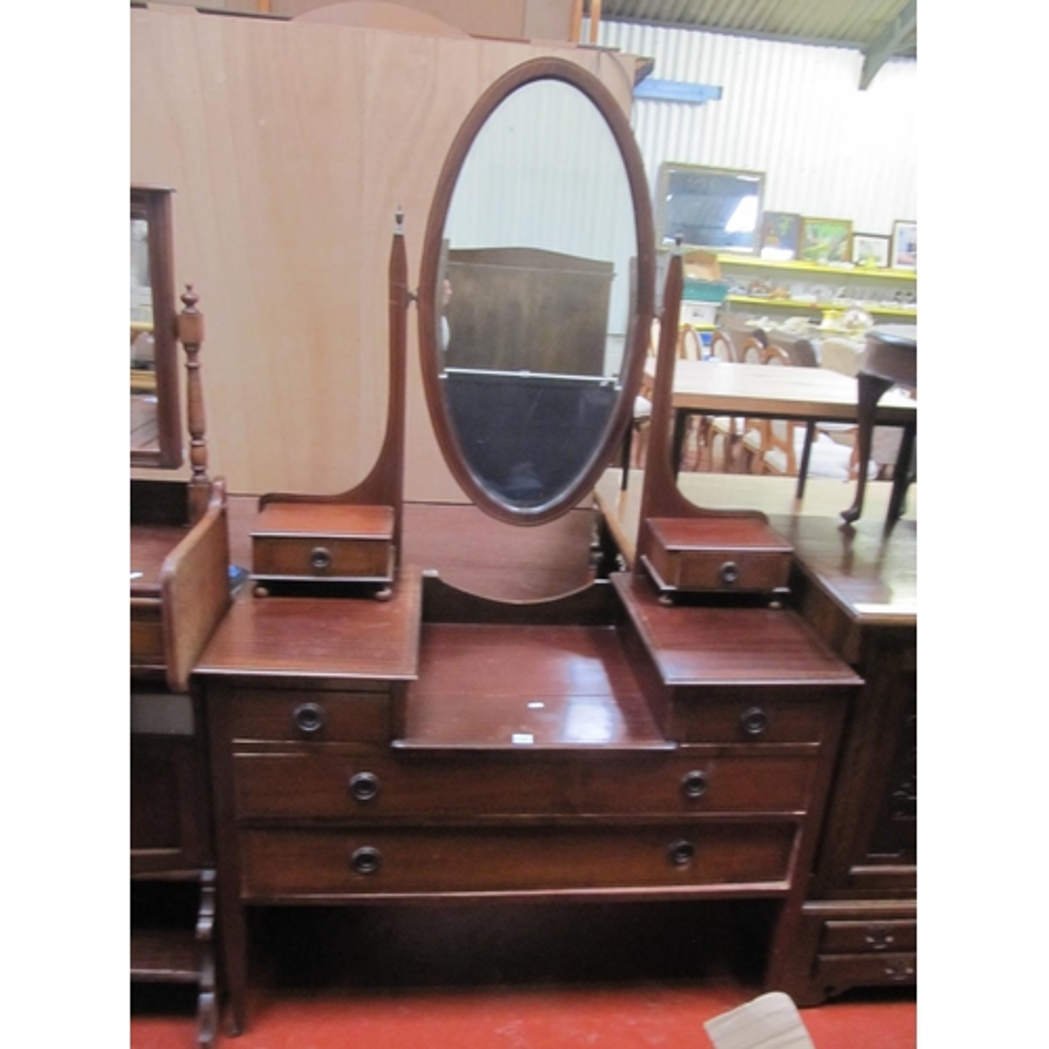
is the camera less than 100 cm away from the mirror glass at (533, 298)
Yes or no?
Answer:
No
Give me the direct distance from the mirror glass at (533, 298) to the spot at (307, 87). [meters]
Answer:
The direct distance between the mirror glass at (533, 298) and the spot at (307, 87) works out to 0.663 m.
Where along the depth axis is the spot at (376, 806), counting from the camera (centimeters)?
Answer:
From the viewpoint of this photo, the spot at (376, 806) is 179.3 cm away.
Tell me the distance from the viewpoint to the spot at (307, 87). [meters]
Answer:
The spot at (307, 87) is at a depth of 2.212 m.
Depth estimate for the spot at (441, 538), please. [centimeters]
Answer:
Looking through the camera, the spot at (441, 538) is about 226.3 cm away.
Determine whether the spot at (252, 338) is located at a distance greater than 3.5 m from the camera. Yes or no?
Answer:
No
